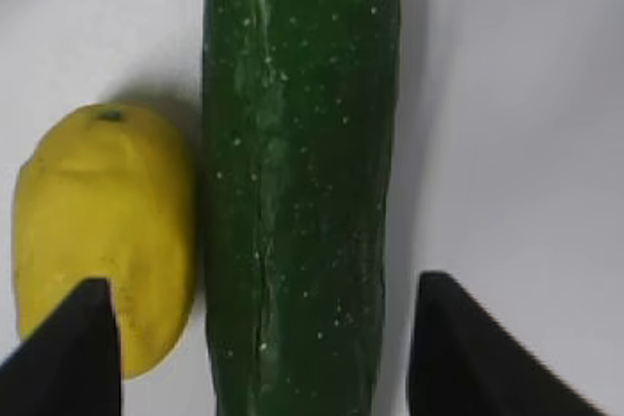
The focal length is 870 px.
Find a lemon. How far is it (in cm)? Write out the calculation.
Location: (105, 240)
Edge pixels: (13, 240), (194, 240)
Size in the image = 194 − 13 = 181 px
Real size ≈ 4.0 cm
Distance from the camera = focal length × real size ÷ size in the image = 870 × 4.0 ÷ 181 = 19.2 cm
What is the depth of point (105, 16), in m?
0.228
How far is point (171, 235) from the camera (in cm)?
19.3
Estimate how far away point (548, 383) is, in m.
0.089
